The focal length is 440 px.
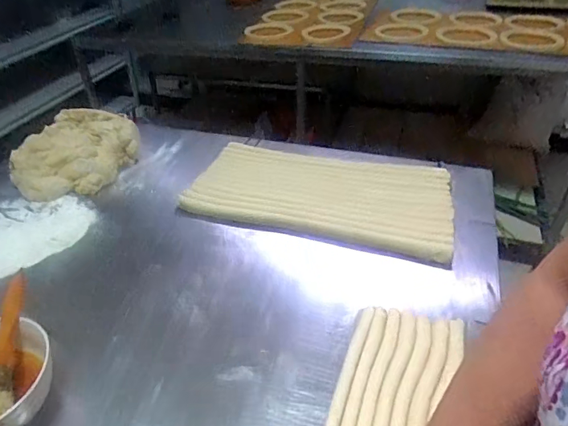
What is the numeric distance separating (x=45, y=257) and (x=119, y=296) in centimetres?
19.3

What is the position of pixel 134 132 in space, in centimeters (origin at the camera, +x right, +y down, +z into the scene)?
(-34.6, -18.5, 99.1)

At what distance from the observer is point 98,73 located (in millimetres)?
2243

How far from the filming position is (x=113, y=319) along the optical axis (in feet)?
2.052

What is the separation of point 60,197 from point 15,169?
0.427ft

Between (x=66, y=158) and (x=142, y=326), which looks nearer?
(x=142, y=326)

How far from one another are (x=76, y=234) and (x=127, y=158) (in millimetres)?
223

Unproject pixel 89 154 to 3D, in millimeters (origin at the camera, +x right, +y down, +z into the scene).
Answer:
(-414, -125, 905)

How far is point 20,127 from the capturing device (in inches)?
70.19

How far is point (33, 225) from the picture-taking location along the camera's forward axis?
0.795 metres

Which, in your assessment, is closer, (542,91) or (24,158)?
(542,91)

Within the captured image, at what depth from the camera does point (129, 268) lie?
0.696 metres

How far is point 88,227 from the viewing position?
808 mm

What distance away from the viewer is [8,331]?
516mm

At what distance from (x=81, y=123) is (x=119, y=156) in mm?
153

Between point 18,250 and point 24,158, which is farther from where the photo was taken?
point 24,158

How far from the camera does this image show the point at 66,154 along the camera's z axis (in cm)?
89.4

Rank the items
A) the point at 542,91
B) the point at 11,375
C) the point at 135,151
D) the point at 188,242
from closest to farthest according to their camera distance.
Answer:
1. the point at 11,375
2. the point at 542,91
3. the point at 188,242
4. the point at 135,151

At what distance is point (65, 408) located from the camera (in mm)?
553

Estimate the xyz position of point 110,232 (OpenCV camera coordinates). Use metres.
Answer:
(-0.316, 0.036, 0.777)

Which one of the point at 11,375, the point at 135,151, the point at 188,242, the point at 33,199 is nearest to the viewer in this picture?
the point at 11,375

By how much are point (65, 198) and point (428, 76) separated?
706 millimetres

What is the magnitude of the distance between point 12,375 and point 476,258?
0.655m
